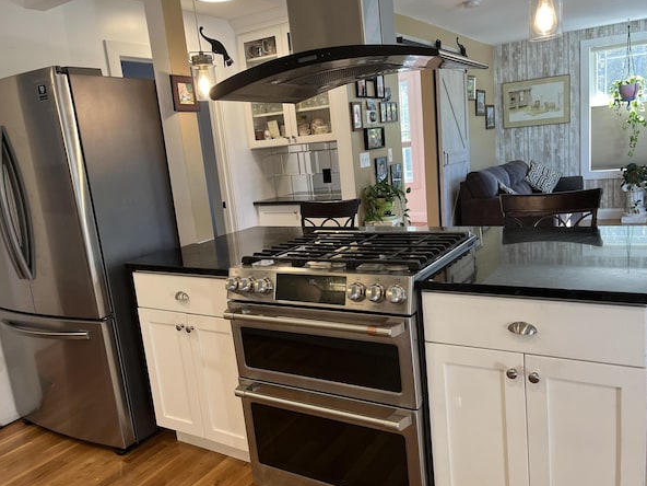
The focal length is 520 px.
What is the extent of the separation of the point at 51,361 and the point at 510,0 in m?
4.78

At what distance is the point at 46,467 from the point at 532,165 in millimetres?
6542

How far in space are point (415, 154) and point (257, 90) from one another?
18.8 ft

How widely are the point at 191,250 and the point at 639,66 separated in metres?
6.78

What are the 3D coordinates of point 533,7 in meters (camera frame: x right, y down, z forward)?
(1.01, -1.13, 2.46)

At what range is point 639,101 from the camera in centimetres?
675

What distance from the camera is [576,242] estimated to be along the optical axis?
1941mm

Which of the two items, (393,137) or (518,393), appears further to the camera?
(393,137)

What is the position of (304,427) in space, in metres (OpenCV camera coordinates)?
(-0.07, 0.67, 1.89)

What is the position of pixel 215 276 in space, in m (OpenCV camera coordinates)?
(-0.43, 0.13, 2.08)

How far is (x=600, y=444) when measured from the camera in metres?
1.42

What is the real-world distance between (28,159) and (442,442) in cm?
212

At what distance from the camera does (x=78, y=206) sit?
2282 millimetres

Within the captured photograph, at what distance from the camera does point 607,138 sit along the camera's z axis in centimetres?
704

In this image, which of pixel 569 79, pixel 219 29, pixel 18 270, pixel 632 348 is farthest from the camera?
pixel 569 79

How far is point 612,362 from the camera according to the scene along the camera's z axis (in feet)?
4.46

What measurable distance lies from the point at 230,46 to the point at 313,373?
351 centimetres

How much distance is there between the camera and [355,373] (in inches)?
68.1

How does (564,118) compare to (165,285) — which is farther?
(564,118)

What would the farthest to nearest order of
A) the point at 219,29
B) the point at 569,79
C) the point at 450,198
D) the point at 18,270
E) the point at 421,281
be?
the point at 569,79
the point at 450,198
the point at 219,29
the point at 18,270
the point at 421,281

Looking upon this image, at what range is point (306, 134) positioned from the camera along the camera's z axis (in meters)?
4.53

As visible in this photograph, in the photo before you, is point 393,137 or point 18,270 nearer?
point 18,270

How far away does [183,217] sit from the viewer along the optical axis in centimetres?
266
